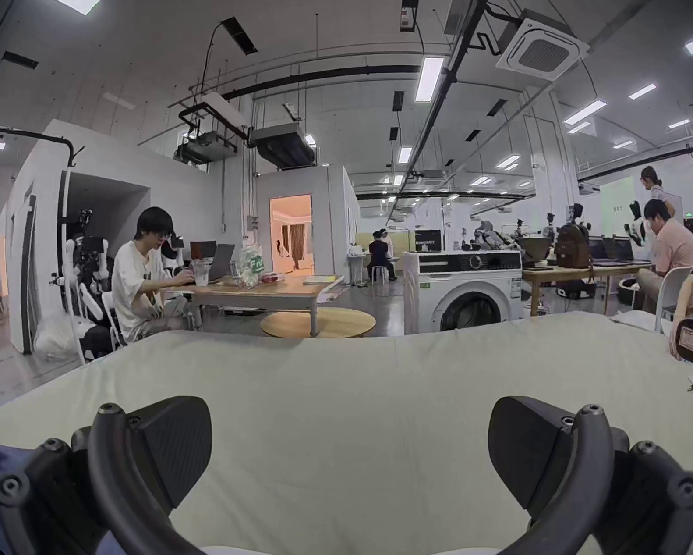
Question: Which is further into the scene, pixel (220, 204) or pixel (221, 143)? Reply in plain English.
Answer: Pixel (220, 204) sits farther back.

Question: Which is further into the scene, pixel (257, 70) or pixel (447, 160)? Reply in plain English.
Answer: Pixel (447, 160) sits farther back.

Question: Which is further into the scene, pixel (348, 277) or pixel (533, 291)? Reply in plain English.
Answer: Pixel (348, 277) sits farther back.

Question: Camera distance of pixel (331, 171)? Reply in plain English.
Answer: Pixel (331, 171) sits about 19.6 ft away.

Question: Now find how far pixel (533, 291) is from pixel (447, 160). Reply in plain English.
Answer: roughly 26.2 ft

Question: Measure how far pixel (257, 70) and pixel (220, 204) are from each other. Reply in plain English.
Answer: Just about 10.7 ft.

